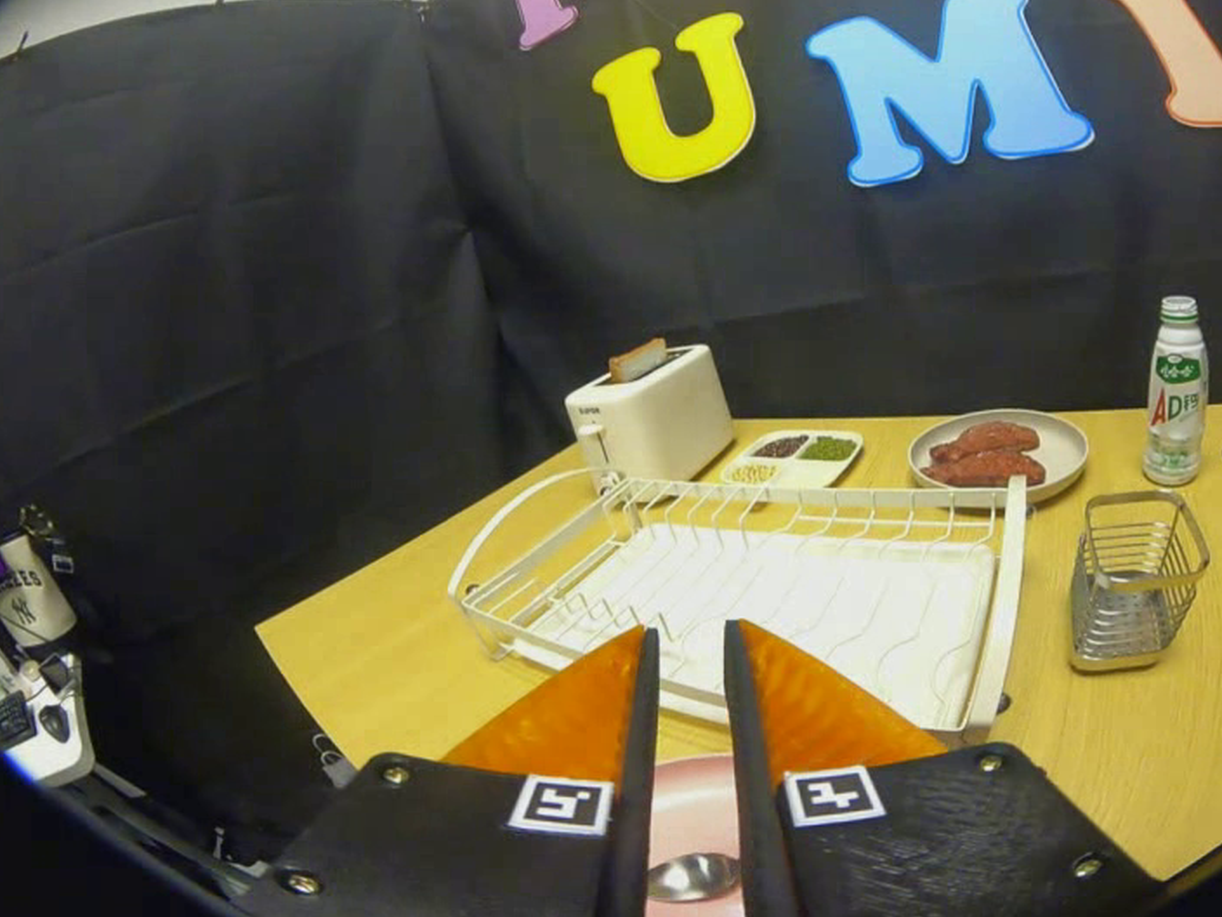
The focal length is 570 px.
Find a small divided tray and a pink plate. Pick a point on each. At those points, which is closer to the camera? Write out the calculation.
Small divided tray: pixel (795, 457), depth ≈ 70.7 cm
Pink plate: pixel (688, 806), depth ≈ 22.7 cm
Comparison: 22.7 < 70.7
Closer: pink plate
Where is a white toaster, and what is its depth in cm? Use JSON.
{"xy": [650, 412], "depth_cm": 67.8}
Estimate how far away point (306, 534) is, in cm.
87.7
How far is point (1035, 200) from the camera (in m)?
0.60
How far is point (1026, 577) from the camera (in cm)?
36.8
